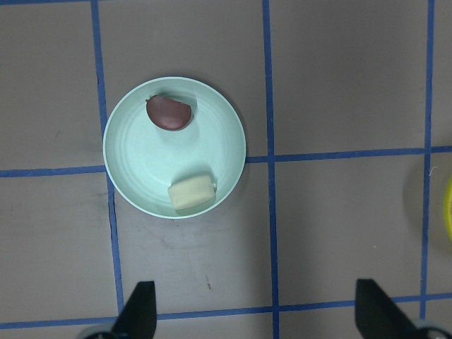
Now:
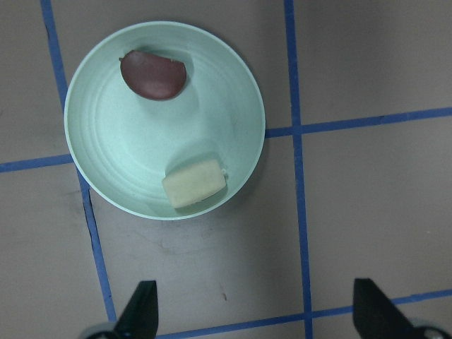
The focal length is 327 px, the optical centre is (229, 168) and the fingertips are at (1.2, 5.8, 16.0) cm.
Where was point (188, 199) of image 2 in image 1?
[185, 203]
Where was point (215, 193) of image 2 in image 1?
[206, 200]
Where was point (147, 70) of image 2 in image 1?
[165, 109]
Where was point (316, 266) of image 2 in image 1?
[283, 267]
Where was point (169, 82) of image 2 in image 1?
[179, 118]
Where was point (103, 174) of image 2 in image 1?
[125, 181]
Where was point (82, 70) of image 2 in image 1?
[119, 106]
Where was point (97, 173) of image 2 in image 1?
[121, 180]
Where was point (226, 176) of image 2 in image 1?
[215, 189]
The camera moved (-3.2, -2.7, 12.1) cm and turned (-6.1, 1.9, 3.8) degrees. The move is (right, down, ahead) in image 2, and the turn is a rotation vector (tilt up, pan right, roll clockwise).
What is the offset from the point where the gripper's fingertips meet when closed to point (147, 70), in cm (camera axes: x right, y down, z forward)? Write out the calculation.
In image 1: (165, 109)
Lens distortion: small
Corrected for the turn = (165, 109) rotated by (6.1, -1.9, -3.8) degrees = (147, 77)
Parallax in y = 77 - 70 = 7 px, too small to triangulate
Depth ~ 30.1 cm
Right of the camera = (x - centre x) * depth / focal length = (147 - 229) * 30.1 / 327 = -7.5 cm
Down from the camera = (y - centre y) * depth / focal length = (70 - 168) * 30.1 / 327 = -9.0 cm
From the fingertips = (right, down, depth) - fingertips = (-7.5, -9.0, 30.1) - (1.2, 5.8, 16.0) = (-8.7, -14.8, 14.1) cm
If I closed now, would that point be between the fingertips? no
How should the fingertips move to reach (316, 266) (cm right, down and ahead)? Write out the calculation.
In image 1: (283, 267)
Lens distortion: small
Corrected for the turn = (283, 267) rotated by (6.1, -1.9, -3.8) degrees = (276, 226)
Parallax in x = 276 - 316 = -40 px
Pixels from centre = 276 - 229 = 47 px
Depth = (focal length * move right - pixels from centre * move ahead) / parallax = (327 * (-3.2) - 47 * 12.1) / (-40) = (-1046.4 - 568.7) / (-40) = -1615.1 / (-40) = 40.4 cm
Right of the camera = (x - centre x) * depth / focal length = (316 - 229) * 40.4 / 327 = 10.7 cm
Down from the camera = (y - centre y) * depth / focal length = (266 - 168) * 40.4 / 327 = 12.1 cm
From the fingertips = (right, down, depth) - fingertips = (10.7, 12.1, 40.4) - (1.2, 5.8, 16.0) = (9.5, 6.3, 24.4) cm
If I closed now, would that point be between the fingertips? no
